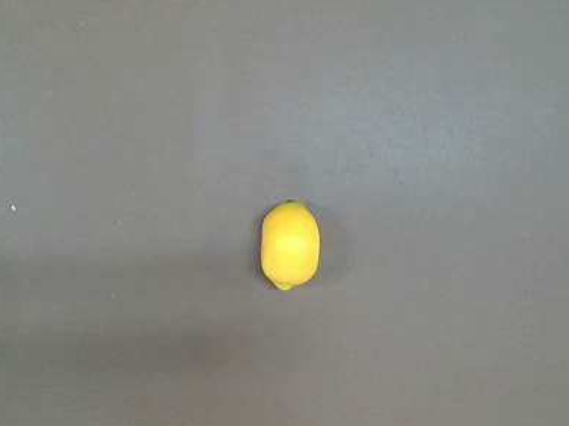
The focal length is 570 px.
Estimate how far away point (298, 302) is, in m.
0.632
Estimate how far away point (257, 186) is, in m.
0.617
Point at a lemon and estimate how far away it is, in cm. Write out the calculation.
Position in the image: (291, 248)
Endpoints: (290, 201), (290, 287)
Span in pixels = 287 - 201 = 86 px
Physical span ≈ 8.7 cm
Depth = focal length · physical span / span in pixels = 570 · 8.7 / 86 = 57.7 cm
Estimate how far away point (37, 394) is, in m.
0.653
